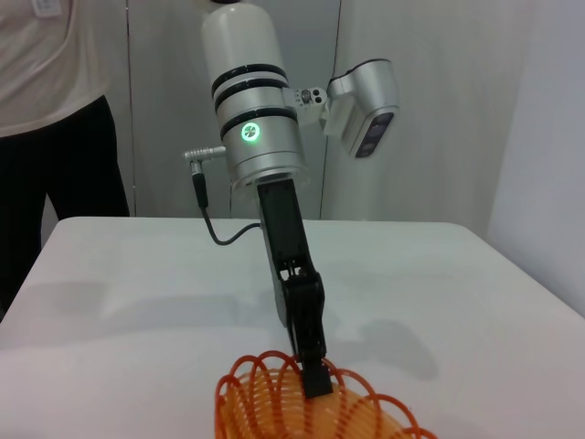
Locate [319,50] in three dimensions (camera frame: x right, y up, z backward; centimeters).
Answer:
(6.4, 52.9, -172.6)

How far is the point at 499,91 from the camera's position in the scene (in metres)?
0.861

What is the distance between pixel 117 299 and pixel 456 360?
0.346 metres

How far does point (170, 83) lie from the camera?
169.7cm

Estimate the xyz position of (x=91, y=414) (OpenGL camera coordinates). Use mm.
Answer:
(-154, -144, -415)

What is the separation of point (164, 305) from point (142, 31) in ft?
4.179

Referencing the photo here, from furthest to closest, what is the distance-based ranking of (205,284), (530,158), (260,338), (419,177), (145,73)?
(145,73), (419,177), (530,158), (205,284), (260,338)

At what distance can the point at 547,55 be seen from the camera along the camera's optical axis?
2.466ft

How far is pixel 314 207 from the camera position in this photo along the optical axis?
1953 mm

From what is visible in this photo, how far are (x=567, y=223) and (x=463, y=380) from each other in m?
0.312

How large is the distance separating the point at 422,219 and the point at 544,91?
1.335ft

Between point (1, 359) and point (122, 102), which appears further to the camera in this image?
point (122, 102)

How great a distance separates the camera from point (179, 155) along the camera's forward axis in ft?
5.878

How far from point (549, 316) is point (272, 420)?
1.385ft

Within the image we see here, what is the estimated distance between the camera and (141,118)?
1.735 meters

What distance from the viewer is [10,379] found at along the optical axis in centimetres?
44.2

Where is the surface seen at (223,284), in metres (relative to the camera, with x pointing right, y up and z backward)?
(-0.085, -0.072, -0.628)

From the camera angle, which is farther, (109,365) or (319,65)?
(319,65)

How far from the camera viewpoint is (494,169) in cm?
87.2

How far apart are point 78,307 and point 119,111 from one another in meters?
1.285

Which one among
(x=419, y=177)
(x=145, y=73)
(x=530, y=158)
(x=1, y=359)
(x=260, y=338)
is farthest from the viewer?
(x=145, y=73)

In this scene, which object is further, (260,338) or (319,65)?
(319,65)

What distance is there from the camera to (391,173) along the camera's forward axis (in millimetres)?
1274
